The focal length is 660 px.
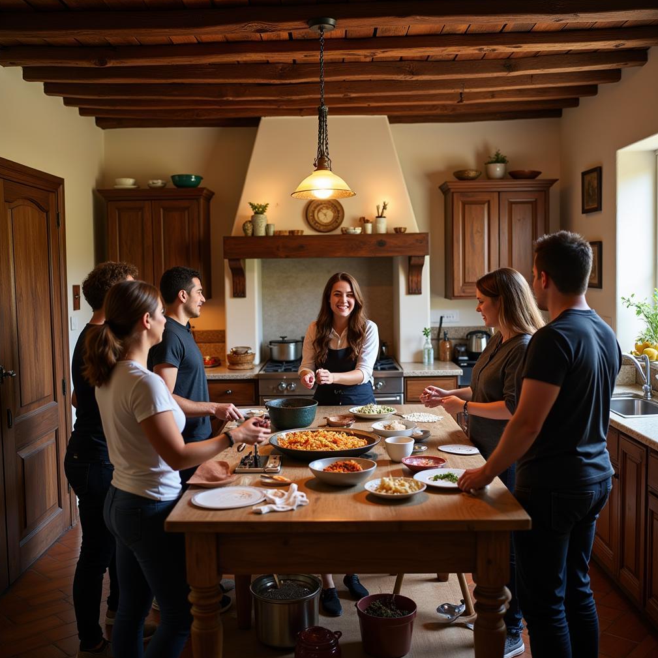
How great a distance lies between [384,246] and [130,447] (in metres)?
3.54

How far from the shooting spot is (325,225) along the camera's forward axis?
553 cm

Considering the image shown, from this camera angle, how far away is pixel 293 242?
534 centimetres

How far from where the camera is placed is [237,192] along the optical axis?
588cm

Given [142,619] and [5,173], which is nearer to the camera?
[142,619]

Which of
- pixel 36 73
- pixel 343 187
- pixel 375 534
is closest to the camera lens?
pixel 375 534

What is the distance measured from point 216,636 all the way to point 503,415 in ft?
4.53

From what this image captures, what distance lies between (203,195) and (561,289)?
12.9ft

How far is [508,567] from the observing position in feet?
6.62

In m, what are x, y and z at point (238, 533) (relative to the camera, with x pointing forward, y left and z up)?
(2.04, 0.28, -0.63)

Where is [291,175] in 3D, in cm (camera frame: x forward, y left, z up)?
(550, 31, 127)

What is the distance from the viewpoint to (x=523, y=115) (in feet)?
18.6

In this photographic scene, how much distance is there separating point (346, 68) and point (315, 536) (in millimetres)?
3304

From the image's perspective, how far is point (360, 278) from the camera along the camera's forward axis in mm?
6034

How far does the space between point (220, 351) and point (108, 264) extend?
3.15 m

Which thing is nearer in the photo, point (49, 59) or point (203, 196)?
point (49, 59)

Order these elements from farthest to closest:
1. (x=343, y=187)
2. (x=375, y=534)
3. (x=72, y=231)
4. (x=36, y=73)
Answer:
(x=72, y=231) > (x=36, y=73) > (x=343, y=187) > (x=375, y=534)

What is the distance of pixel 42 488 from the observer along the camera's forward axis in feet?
13.7

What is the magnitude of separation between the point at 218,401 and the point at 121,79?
2414 millimetres

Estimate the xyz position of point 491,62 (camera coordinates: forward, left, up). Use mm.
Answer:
(4376, -1073, 1763)

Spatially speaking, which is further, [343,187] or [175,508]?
[343,187]

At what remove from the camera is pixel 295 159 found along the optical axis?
5.49 m

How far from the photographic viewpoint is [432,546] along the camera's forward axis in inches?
80.3
